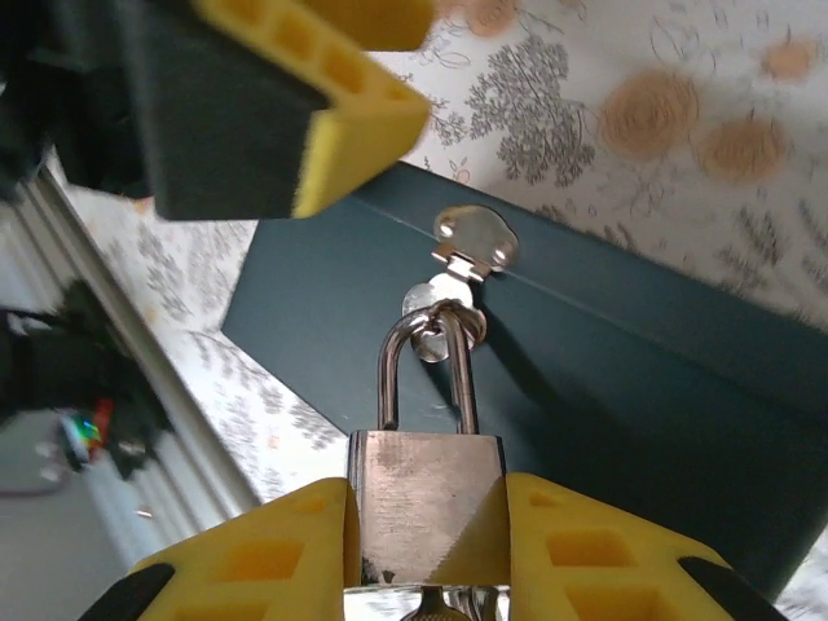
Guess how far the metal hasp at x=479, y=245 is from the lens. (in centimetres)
The metal hasp at x=479, y=245 has a depth from the camera of 11.9cm.
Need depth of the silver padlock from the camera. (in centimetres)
In this image, the depth of the silver padlock is roughly 8.5cm.
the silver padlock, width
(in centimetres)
For the silver padlock, the width is 2.7cm.
